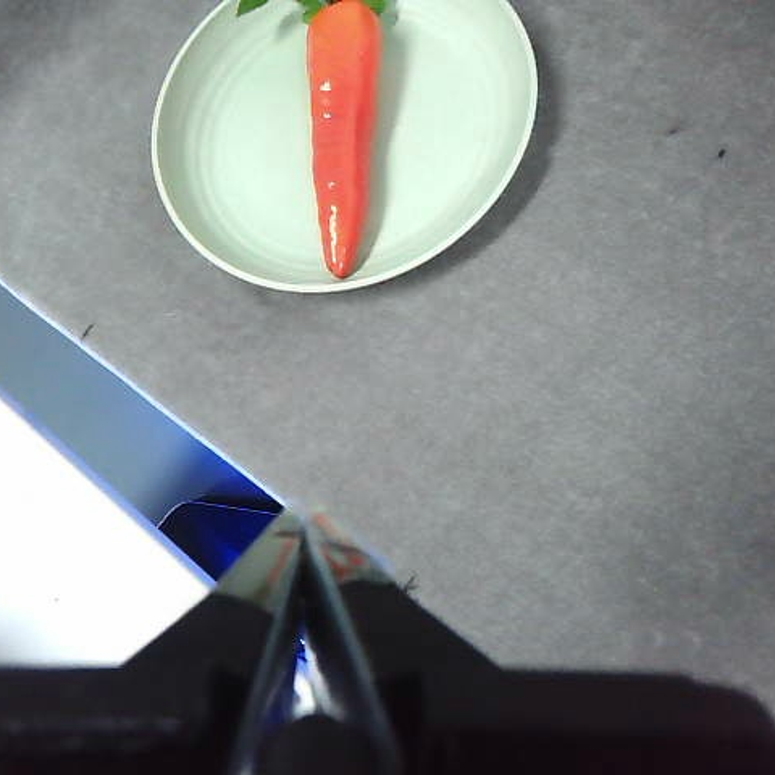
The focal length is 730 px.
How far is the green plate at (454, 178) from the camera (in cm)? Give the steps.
True size ≈ 19.2 cm
Opposite edges: (152, 146), (525, 146)
Size in pixels = 525 − 152 = 373 px
Depth = focal length × true size / size in pixels = 730 × 19.2 / 373 = 37.6 cm
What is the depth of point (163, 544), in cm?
37.3
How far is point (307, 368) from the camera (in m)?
0.36
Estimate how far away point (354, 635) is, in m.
0.09
